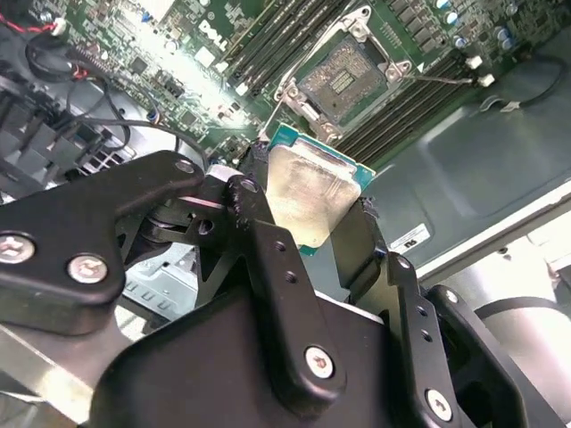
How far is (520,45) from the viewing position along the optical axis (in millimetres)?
284

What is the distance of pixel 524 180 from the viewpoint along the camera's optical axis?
0.728ft

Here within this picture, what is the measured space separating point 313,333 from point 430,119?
302mm

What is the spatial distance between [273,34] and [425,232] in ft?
0.631

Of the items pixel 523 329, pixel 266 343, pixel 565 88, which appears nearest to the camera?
pixel 266 343

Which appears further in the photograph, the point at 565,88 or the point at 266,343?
the point at 565,88

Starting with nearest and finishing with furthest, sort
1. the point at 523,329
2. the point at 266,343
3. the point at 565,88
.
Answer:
the point at 266,343 → the point at 565,88 → the point at 523,329

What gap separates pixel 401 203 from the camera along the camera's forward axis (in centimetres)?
29.5

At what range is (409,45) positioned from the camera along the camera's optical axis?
28.5 cm

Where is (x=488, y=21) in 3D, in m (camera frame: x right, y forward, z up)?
(0.160, 0.274, 0.149)

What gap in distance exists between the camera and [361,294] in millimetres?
118

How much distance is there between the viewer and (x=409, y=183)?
30.5 centimetres

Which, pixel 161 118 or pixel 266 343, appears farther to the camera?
pixel 161 118

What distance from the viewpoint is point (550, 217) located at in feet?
0.652

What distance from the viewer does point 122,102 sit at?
328 mm

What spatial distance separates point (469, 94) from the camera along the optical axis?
304 mm

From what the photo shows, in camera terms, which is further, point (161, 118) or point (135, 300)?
point (135, 300)

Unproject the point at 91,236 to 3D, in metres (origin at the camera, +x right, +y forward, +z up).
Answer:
(-0.036, 0.066, -0.005)

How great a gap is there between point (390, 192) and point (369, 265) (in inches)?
8.11

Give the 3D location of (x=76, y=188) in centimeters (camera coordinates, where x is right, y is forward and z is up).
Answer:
(-4.4, 7.5, 0.5)

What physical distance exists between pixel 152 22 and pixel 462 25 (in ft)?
0.805

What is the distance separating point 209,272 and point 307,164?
0.059m

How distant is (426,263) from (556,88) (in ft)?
0.517
